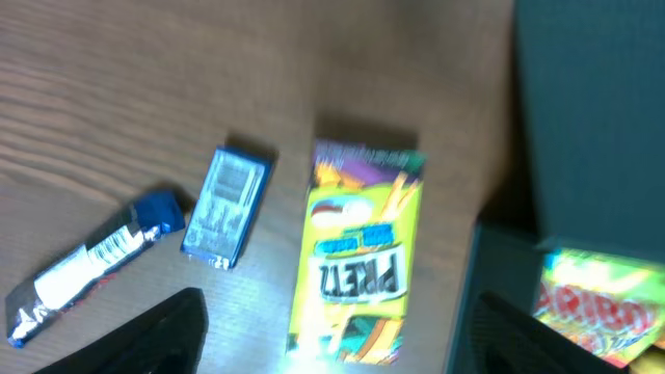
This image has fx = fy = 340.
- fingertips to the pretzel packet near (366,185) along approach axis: 5.0 inches
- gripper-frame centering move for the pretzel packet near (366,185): Right: 0.8 inches, down: 0.9 inches
